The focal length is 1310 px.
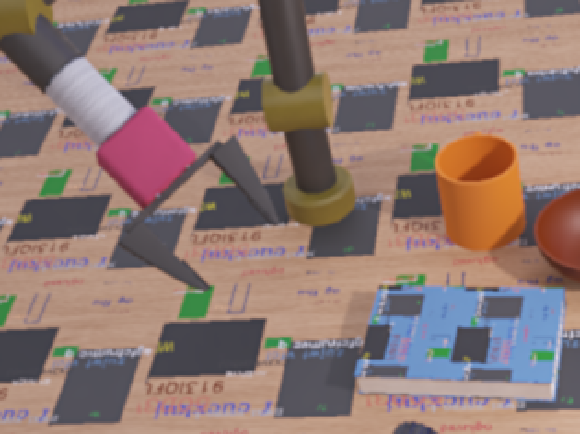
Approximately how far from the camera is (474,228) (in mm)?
1331

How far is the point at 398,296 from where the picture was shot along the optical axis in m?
1.28

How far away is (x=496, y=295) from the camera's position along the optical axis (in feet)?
4.12

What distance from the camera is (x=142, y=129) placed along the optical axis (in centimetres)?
104.6

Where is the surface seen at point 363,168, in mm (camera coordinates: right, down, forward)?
(85, -56, 1499)

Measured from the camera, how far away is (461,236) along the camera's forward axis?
53.02 inches

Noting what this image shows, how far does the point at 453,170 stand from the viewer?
54.02 inches

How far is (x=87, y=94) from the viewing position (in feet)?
3.44

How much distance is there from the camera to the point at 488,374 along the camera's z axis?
1.18 meters

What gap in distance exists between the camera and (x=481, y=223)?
1.32 meters
